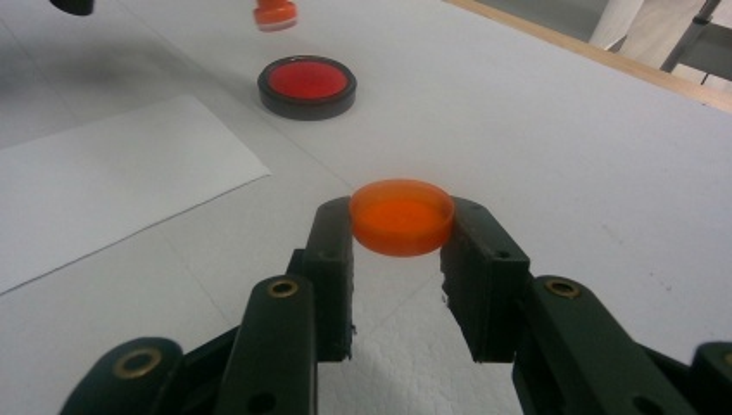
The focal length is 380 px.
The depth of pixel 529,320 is 6.1 centimetres.
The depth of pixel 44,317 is 14.7 centimetres.
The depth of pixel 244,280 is 16.5 centimetres.
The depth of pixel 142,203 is 19.0 centimetres.
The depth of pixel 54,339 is 14.1 centimetres.
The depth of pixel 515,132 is 26.0 centimetres.
